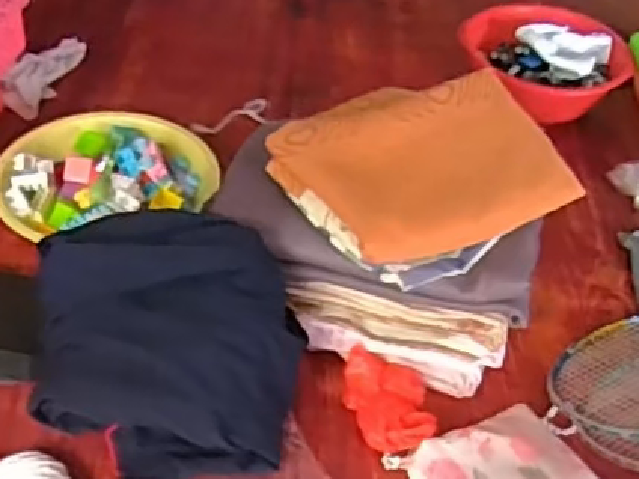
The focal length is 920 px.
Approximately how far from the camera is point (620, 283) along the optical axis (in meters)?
1.090

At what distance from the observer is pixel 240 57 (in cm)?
137.7

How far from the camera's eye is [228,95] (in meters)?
1.300

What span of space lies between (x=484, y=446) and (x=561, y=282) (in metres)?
0.315

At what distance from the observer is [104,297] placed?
0.826m

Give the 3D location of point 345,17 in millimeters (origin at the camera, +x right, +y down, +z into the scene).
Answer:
(43, -365, 1528)

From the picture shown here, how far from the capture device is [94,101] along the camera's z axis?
1.283 m

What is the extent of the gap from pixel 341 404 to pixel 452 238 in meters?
0.201

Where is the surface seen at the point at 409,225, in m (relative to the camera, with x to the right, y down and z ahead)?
(0.086, -0.014, 0.883)

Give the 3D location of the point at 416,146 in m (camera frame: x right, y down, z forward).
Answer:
(0.095, -0.091, 0.906)

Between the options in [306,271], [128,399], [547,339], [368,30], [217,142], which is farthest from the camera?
[368,30]

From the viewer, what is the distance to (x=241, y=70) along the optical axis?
1.351 m

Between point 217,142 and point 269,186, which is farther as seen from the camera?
point 217,142

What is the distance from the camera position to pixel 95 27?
1428 millimetres

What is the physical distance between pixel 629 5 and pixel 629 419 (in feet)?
3.154

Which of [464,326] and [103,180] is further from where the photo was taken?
[103,180]

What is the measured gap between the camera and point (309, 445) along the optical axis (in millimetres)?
895

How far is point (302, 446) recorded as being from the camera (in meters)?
0.893

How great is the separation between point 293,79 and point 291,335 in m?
0.572

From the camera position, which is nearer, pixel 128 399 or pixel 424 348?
pixel 128 399

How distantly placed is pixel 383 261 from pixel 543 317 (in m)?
0.273

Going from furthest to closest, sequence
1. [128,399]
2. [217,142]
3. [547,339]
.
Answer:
1. [217,142]
2. [547,339]
3. [128,399]

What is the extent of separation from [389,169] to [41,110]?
58.4 cm
